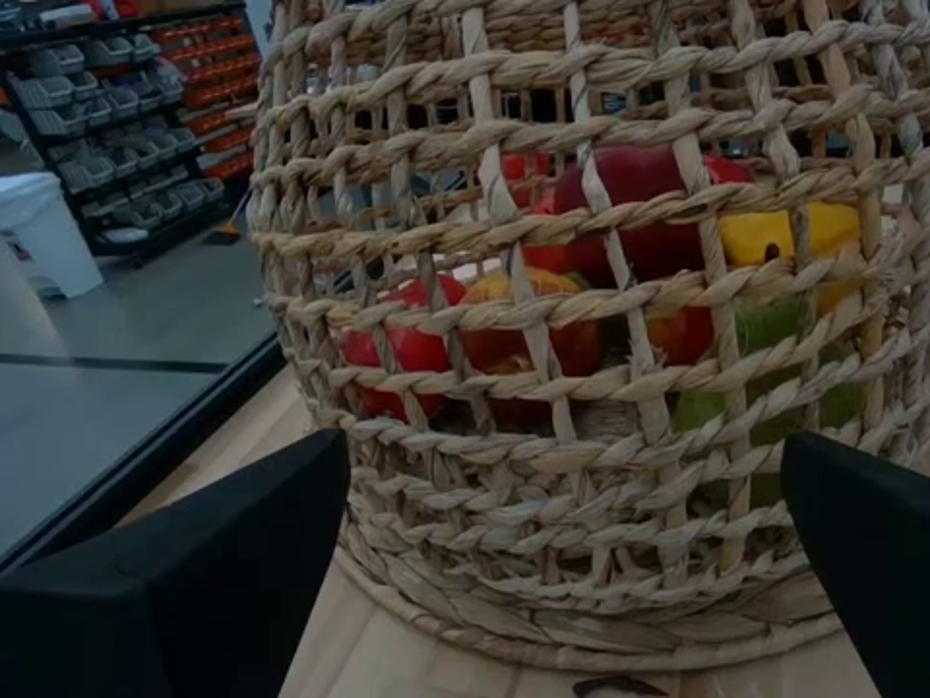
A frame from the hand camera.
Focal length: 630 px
Relative to the gripper's current aim, how far over and up or down is the basket located at (746,320) (cm)?
Right 5.6 cm, up 0.2 cm
Compute the distance along the gripper's forward axis from the finger tips to the basket located at (746,320). Report lengths in cm.
8.0 cm
